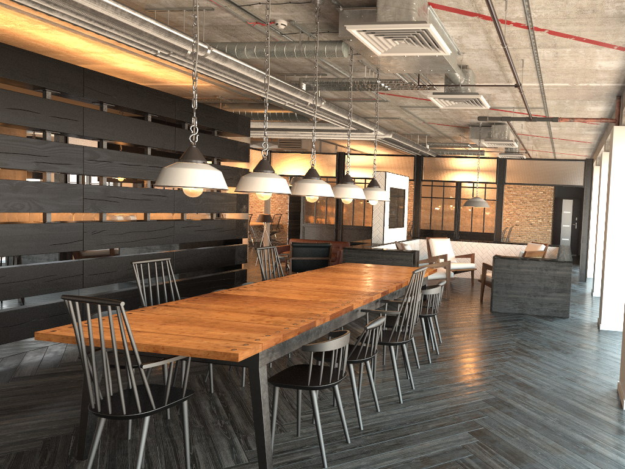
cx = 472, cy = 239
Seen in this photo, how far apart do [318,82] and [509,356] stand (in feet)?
12.4

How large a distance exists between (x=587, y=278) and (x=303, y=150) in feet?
24.6

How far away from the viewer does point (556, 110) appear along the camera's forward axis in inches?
311

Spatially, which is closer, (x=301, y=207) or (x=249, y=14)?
(x=249, y=14)

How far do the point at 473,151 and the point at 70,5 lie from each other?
954 cm

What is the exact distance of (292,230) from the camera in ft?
59.5

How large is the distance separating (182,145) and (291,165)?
6.28m

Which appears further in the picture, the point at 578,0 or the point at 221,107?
the point at 221,107

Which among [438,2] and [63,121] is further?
[63,121]

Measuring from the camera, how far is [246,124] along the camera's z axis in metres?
7.66

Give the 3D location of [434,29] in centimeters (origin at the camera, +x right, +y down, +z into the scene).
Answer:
(-27, -144, 349)

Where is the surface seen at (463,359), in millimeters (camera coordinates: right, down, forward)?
(-97, 1205, 5113)

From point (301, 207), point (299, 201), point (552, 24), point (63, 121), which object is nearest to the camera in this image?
point (552, 24)

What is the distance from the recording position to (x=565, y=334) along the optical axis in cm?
637

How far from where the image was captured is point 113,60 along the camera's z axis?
20.0 ft

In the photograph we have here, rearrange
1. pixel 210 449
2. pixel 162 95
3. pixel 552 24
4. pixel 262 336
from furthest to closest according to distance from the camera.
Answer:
pixel 162 95
pixel 552 24
pixel 210 449
pixel 262 336

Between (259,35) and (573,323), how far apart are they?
5112 millimetres

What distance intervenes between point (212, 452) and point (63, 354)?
9.24ft

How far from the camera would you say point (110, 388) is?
2.62 metres

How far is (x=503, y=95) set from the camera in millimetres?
7027

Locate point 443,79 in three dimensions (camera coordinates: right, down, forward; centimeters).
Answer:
(-38, -198, 628)

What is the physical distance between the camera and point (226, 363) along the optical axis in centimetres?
265

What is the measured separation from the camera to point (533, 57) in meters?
5.22
